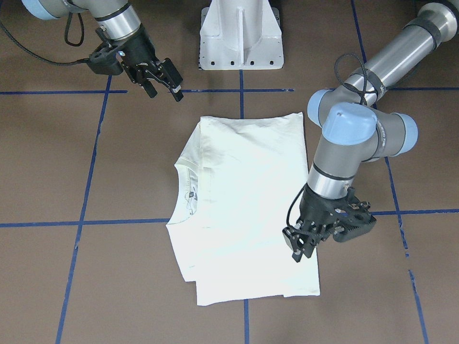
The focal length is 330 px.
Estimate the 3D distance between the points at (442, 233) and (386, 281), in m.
0.203
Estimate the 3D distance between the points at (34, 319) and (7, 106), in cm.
59.6
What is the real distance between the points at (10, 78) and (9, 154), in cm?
25.8
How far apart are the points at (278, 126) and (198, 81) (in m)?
0.297
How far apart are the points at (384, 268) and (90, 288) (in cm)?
68.7
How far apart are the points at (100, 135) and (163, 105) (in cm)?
19.1
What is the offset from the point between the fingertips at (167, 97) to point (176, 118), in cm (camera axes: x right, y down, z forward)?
-1.7, 2.7, 14.8
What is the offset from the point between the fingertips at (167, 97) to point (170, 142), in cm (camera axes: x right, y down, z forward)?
-2.6, 9.9, 11.6
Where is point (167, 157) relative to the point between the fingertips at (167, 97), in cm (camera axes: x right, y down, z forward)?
-2.8, 14.3, 9.2
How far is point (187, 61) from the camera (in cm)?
103.4
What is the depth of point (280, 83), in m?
1.016
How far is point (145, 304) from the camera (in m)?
0.744
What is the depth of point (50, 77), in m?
0.985
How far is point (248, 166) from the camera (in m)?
0.883
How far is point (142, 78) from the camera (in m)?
0.769
